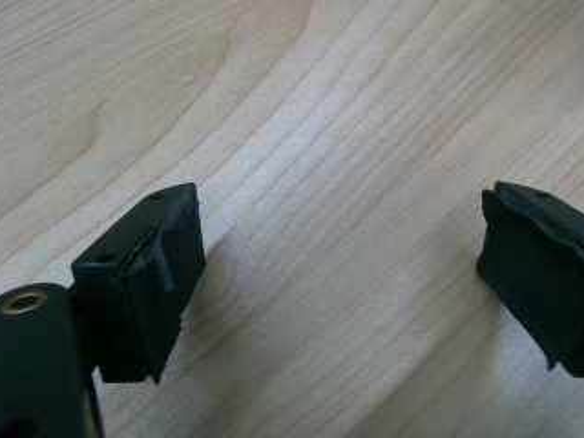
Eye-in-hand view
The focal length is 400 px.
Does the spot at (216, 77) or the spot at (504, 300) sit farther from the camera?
the spot at (216, 77)

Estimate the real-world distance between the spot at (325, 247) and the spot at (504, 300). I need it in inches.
1.8 inches

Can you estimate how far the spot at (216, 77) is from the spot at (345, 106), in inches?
1.7 inches

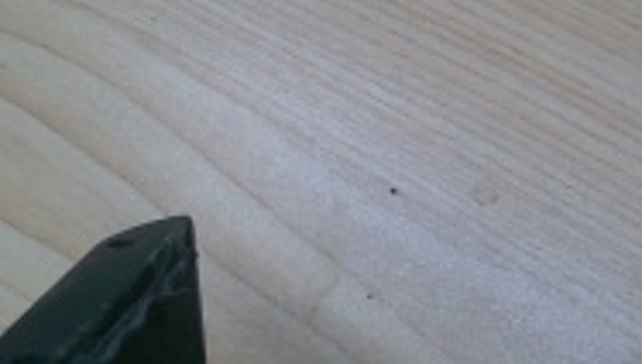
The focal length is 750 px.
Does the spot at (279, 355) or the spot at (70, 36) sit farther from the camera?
the spot at (70, 36)

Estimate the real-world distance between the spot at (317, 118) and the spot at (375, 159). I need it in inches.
0.6 inches

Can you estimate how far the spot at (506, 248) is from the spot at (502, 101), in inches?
1.3 inches

